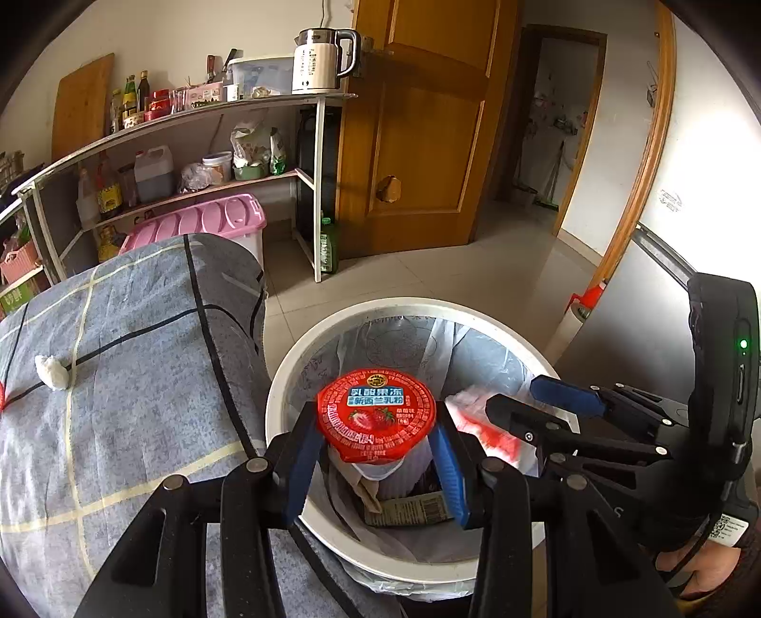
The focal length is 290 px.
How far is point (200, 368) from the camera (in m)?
0.196
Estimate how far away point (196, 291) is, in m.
0.265
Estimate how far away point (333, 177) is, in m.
1.072
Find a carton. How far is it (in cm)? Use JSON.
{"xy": [409, 509], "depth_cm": 23.3}
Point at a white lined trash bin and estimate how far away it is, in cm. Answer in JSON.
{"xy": [286, 381], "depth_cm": 20.1}
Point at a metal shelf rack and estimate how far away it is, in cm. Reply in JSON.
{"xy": [211, 190], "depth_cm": 89.9}
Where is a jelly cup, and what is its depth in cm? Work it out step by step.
Pixel: (375, 416)
Opposite edges: (317, 416), (435, 416)
Span in pixels = 435 - 317 = 118 px
True span ~ 4.6 cm
Distance = focal length * true span / span in pixels = 290 * 4.6 / 118 = 11.3 cm
